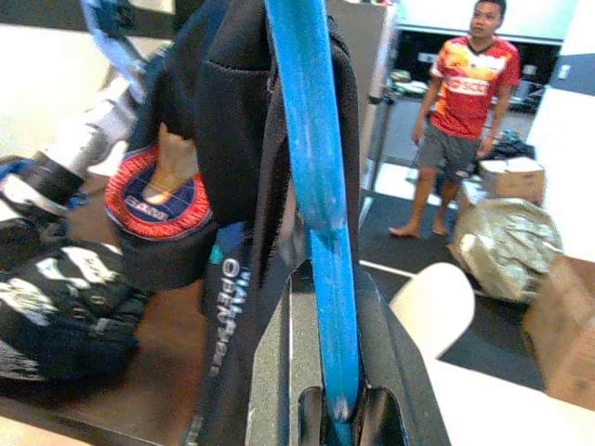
> Say the depth of the surface at [169, 249].
The camera is 349 mm from the surface at [169, 249].
> Say the depth of the surface at [64, 425].
The camera is 409 mm from the surface at [64, 425].
> Say the depth of the surface at [304, 162].
The camera is 60 mm from the surface at [304, 162].
> Say the depth of the surface at [283, 255].
The camera is 123 mm from the surface at [283, 255].
